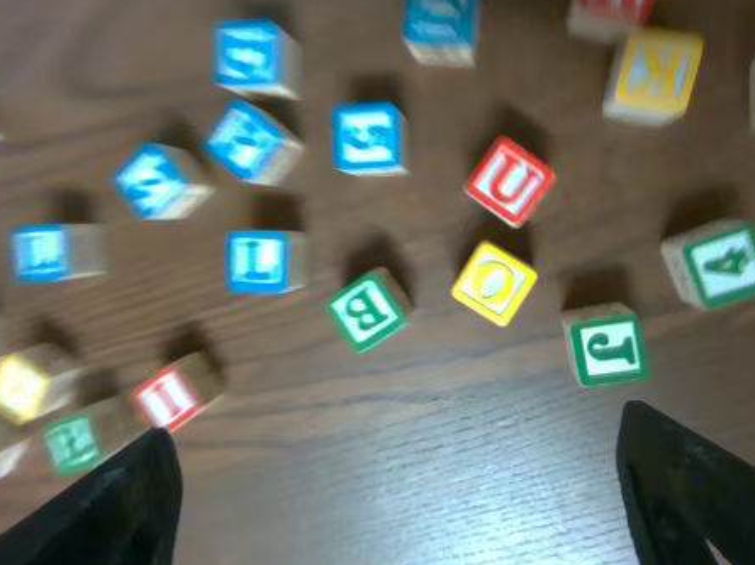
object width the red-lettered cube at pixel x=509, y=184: 3.2 cm.
